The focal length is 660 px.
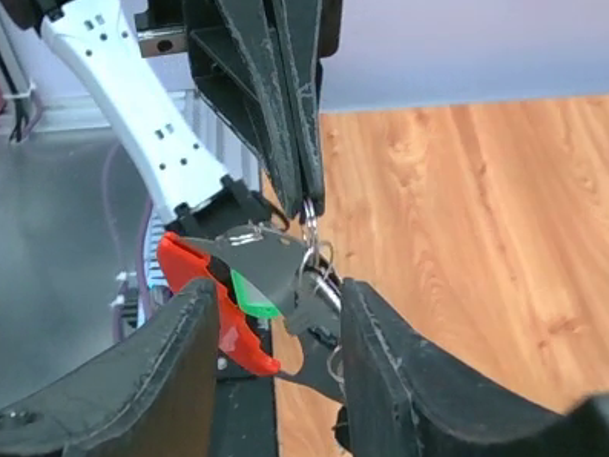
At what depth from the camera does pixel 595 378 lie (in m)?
0.62

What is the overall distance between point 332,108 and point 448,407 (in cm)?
83.8

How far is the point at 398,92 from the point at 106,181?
397mm

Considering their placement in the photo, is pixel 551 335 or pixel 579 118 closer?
pixel 551 335

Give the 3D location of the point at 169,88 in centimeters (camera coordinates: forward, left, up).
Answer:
(83.7, 17.4, 18.0)

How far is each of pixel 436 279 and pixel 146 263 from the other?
0.30m

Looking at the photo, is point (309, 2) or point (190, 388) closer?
point (190, 388)

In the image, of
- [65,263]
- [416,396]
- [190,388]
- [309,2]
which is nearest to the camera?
[416,396]

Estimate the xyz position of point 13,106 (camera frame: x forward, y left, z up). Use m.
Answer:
(0.813, 0.368, 0.154)

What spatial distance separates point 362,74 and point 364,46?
44 mm

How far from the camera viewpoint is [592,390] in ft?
2.00

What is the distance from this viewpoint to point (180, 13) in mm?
245

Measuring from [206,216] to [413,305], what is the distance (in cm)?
23.9

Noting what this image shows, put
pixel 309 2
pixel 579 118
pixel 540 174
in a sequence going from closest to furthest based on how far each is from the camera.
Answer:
1. pixel 309 2
2. pixel 540 174
3. pixel 579 118

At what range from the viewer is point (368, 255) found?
70.1 cm

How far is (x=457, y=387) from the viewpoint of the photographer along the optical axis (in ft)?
0.28

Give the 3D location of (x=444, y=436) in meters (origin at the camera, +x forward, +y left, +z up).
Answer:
(0.061, -0.013, -0.019)

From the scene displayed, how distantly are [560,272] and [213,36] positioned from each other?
1.817 feet

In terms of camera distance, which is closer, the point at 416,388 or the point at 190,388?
the point at 416,388

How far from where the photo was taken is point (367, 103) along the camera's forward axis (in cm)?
89.4

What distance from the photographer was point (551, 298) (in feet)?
2.19

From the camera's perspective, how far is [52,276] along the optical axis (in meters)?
0.69

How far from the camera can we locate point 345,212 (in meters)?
0.73
